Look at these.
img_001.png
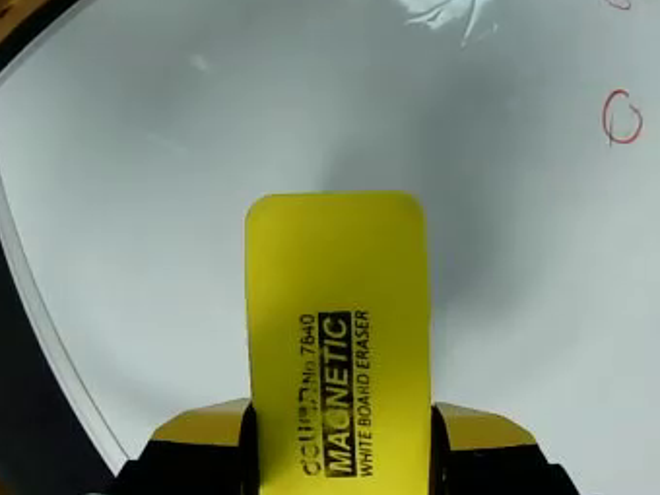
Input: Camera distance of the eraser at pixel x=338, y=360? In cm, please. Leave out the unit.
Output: 9.5
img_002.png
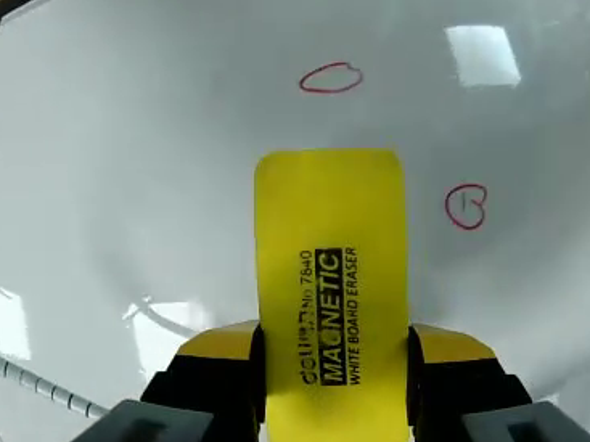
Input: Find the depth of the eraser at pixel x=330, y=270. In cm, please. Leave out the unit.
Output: 9.7
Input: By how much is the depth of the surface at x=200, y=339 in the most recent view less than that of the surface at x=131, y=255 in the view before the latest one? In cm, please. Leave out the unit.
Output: 11.1
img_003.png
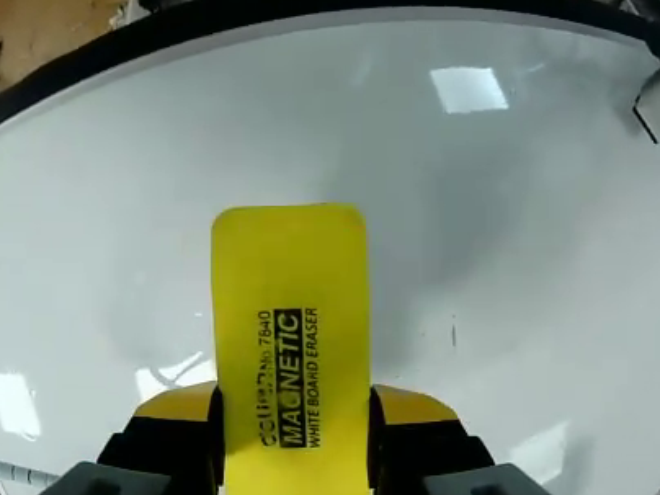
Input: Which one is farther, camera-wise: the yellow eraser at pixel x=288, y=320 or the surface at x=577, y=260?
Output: surface at x=577, y=260
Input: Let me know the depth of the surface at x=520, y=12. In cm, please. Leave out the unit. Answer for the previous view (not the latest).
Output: 19.0
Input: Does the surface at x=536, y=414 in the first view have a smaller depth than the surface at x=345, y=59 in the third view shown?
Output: yes
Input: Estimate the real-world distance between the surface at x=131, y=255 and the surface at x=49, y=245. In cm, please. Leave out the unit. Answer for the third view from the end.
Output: 6.4
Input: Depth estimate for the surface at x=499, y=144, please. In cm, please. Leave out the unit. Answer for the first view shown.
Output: 19.7
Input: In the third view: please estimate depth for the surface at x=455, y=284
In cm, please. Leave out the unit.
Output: 20.3
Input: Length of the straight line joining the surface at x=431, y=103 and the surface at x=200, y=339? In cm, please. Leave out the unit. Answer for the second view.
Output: 18.4
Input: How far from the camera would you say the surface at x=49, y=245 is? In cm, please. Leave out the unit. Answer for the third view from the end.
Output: 20.7
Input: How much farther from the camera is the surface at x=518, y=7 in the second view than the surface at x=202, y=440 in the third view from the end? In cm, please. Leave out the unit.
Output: 11.0
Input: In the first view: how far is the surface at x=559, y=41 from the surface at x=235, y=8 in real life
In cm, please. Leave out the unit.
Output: 20.5
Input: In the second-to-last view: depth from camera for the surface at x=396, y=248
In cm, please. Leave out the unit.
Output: 9.5
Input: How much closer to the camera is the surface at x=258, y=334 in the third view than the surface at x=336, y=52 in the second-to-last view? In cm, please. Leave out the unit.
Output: 10.3
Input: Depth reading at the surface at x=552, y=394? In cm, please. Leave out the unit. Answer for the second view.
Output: 17.0
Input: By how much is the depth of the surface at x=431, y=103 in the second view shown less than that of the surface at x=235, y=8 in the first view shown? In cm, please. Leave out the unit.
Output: 2.9
